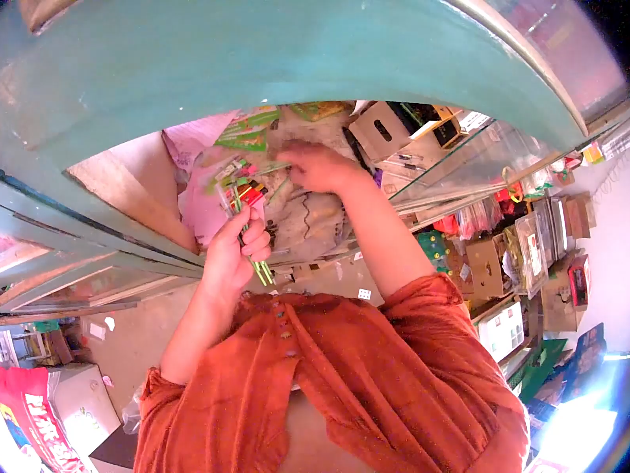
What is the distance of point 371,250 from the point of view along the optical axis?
0.365 metres

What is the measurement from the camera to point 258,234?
353 millimetres

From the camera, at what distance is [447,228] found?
1.034m

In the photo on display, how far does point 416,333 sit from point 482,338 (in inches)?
43.55

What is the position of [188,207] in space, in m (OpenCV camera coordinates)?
(-0.232, -0.054, 0.402)

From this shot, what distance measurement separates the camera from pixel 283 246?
429mm

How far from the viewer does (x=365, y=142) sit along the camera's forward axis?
0.476 m

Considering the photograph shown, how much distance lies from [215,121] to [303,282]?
917 millimetres

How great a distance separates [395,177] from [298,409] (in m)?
0.481

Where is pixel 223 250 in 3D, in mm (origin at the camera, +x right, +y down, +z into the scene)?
(-128, 20, 325)

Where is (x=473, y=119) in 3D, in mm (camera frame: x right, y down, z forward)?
(426, -304, 482)

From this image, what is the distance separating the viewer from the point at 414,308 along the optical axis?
0.295 m

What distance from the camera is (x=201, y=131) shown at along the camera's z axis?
37.3 centimetres

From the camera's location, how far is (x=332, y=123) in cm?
49.2

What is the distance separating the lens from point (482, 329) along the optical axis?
94.6cm

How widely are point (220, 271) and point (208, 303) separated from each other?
52 mm
